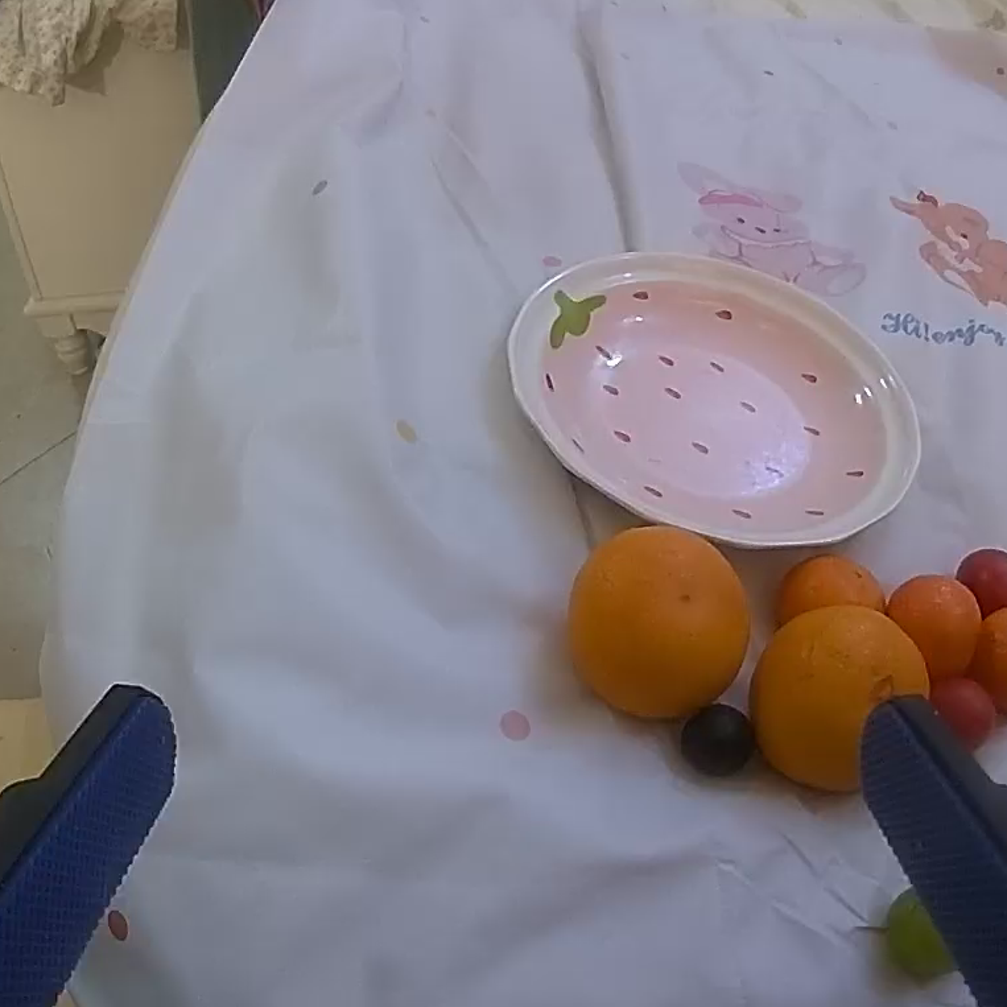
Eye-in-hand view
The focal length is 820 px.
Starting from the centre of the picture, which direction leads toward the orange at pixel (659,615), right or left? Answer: Right
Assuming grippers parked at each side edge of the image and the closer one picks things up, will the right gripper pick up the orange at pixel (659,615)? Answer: Yes
